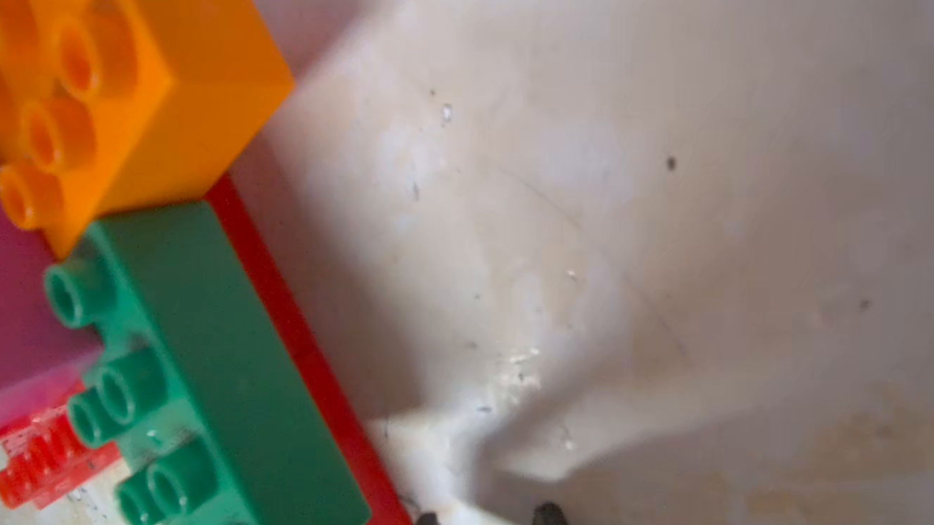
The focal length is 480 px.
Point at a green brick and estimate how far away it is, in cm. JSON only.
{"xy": [198, 394], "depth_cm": 7.5}
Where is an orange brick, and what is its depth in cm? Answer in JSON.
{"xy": [127, 81], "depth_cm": 5.9}
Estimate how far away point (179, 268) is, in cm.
7.9
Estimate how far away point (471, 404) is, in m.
0.098
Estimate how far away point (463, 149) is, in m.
0.083
